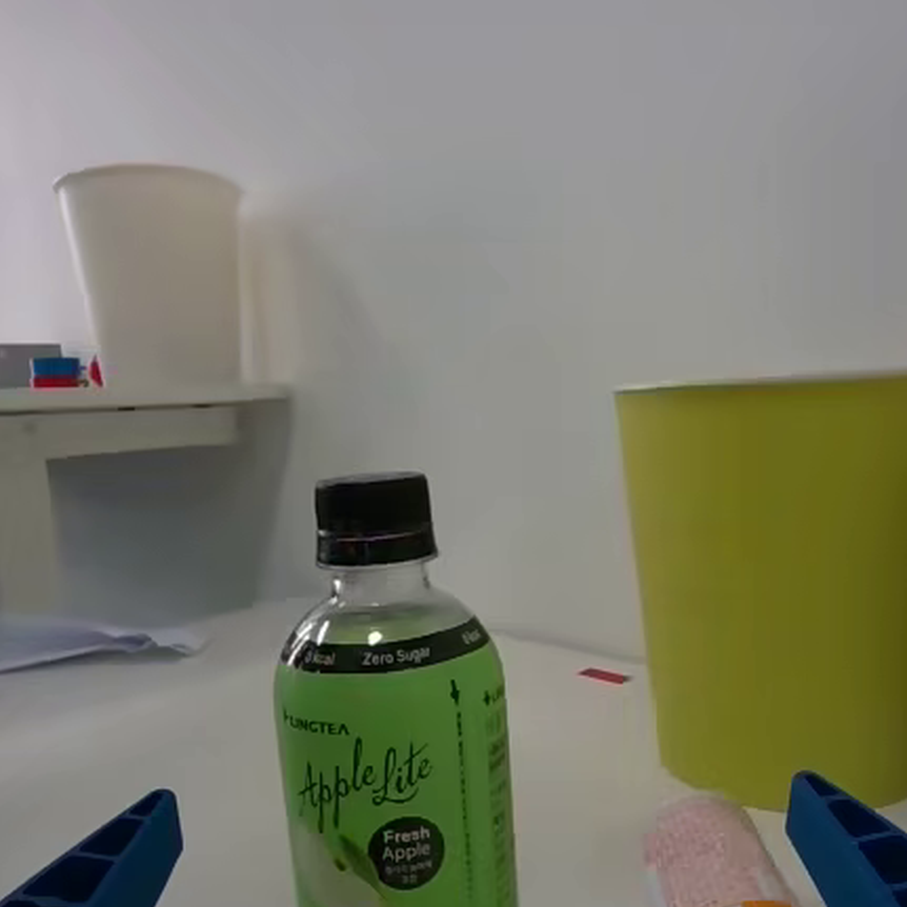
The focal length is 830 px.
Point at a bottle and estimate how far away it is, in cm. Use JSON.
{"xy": [392, 724], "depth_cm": 19.9}
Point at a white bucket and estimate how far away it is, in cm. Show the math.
Pixel: (156, 272)
Edge pixels: (148, 165), (148, 384)
Apparent size = 384 − 165 = 219 px
Real size ≈ 22.9 cm
Depth = focal length × real size ÷ apparent size = 830 × 22.9 ÷ 219 = 86.8 cm
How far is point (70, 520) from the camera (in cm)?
148.5
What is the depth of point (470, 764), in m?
0.208
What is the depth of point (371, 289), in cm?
86.8
